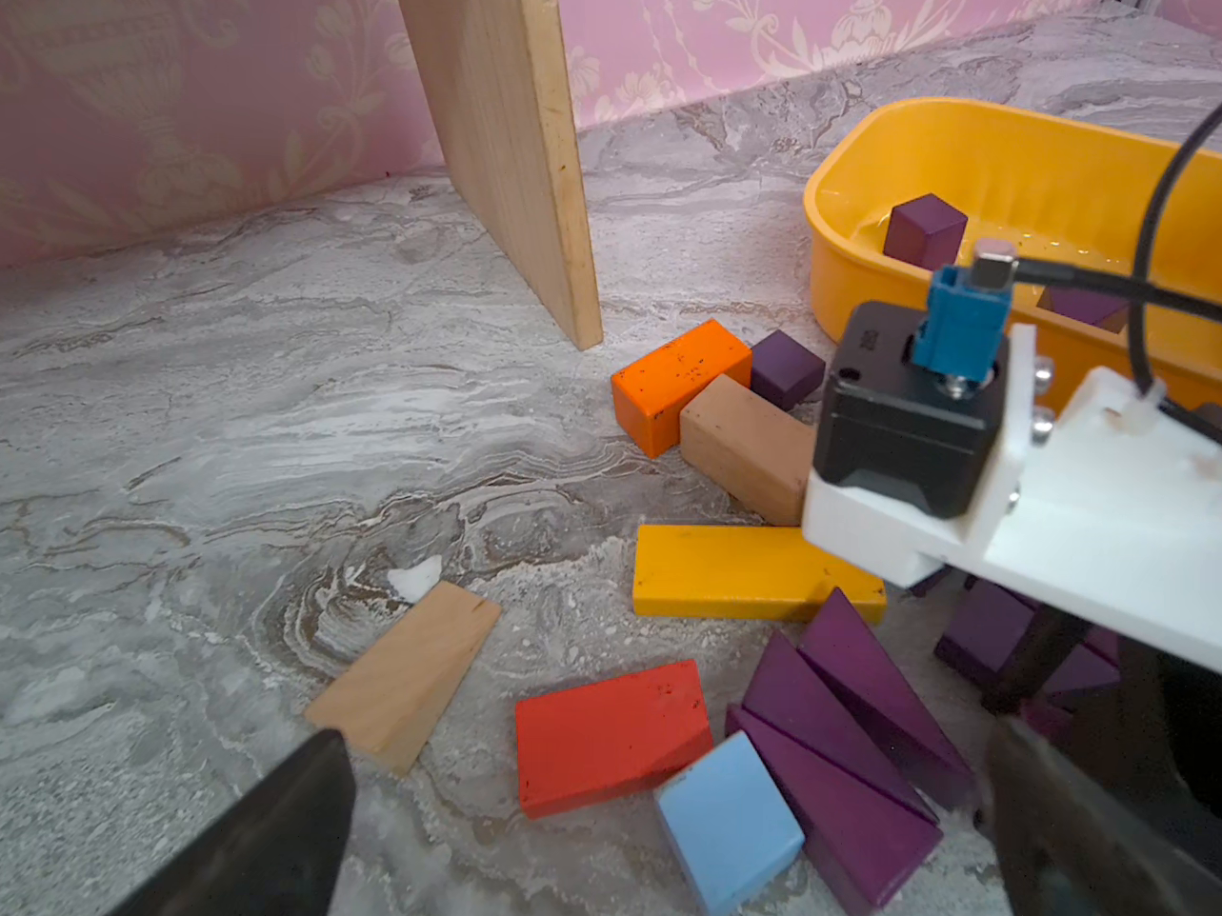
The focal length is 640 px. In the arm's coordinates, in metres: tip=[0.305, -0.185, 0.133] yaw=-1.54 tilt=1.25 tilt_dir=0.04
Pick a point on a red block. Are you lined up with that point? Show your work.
Red block: pixel (615, 735)
Where the gripper would land if lowered straight down: (674, 905)
Gap right in the image ≈ -0.018 m
Gap up in the image ≈ 0.038 m
Image right, in the arm's axes = (cos(yaw), sin(yaw)) = (cos(-1.54), sin(-1.54)) = (0.031, -1.000)
Image up, in the arm's axes = (-sin(yaw), cos(yaw)) = (1.000, 0.031)
Move = gap right × image right + gap up × image up = -0.018 × (0.031, -1.000) + 0.038 × (1.000, 0.031) = (0.037, 0.019) m
New position = tip + move = (0.305, -0.185) + (0.037, 0.019) = (0.342, -0.166) m
Distance to move = √(0.037² + 0.019²) = 0.042 m
Lined up (within 0.02 m)? 0.042 ≥ 0.02, so no
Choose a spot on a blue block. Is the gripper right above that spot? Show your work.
Blue block: pixel (723, 810)
Where the gripper would land if lowered straight down: (674, 905)
Gap right in the image ≈ 0.013 m
Gap up in the image ≈ 0.015 m
Image right, in the arm's axes = (cos(yaw), sin(yaw)) = (cos(-1.54), sin(-1.54)) = (0.031, -1.000)
Image up, in the arm's axes = (-sin(yaw), cos(yaw)) = (1.000, 0.031)
Move = gap right × image right + gap up × image up = 0.013 × (0.031, -1.000) + 0.015 × (1.000, 0.031) = (0.015, -0.013) m
New position = tip + move = (0.305, -0.185) + (0.015, -0.013) = (0.320, -0.198) m
Distance to move = √(0.015² + (-0.013)²) = 0.01985 m
Lined up (within 0.02 m)? 0.01985 < 0.02, so yes
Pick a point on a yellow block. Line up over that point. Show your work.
Yellow block: pixel (711, 572)
Where the gripper would land if lowered straight down: (674, 905)
Gap right in the image ≈ 0.014 m
Gap up in the image ≈ 0.090 m
Image right, in the arm's axes = (cos(yaw), sin(yaw)) = (cos(-1.54), sin(-1.54)) = (0.031, -1.000)
Image up, in the arm's axes = (-sin(yaw), cos(yaw)) = (1.000, 0.031)
Move = gap right × image right + gap up × image up = 0.014 × (0.031, -1.000) + 0.090 × (1.000, 0.031) = (0.090, -0.011) m
New position = tip + move = (0.305, -0.185) + (0.090, -0.011) = (0.395, -0.196) m
Distance to move = √(0.090² + (-0.011)²) = 0.091 m
Lined up before moving (within 0.02 m)? 0.091 ≥ 0.02, so no
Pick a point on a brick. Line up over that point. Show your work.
Brick: pixel (660, 382)
Where the gripper would land if lowered straight down: (674, 905)
Gap right in the image ≈ -0.005 m
Gap up in the image ≈ 0.167 m
Image right, in the arm's axes = (cos(yaw), sin(yaw)) = (cos(-1.54), sin(-1.54)) = (0.031, -1.000)
Image up, in the arm's axes = (-sin(yaw), cos(yaw)) = (1.000, 0.031)
Move = gap right × image right + gap up × image up = -0.005 × (0.031, -1.000) + 0.167 × (1.000, 0.031) = (0.167, 0.010) m
New position = tip + move = (0.305, -0.185) + (0.167, 0.010) = (0.472, -0.175) m
Distance to move = √(0.167² + 0.010²) = 0.167 m
Lined up before moving (within 0.02 m)? 0.167 ≥ 0.02, so no
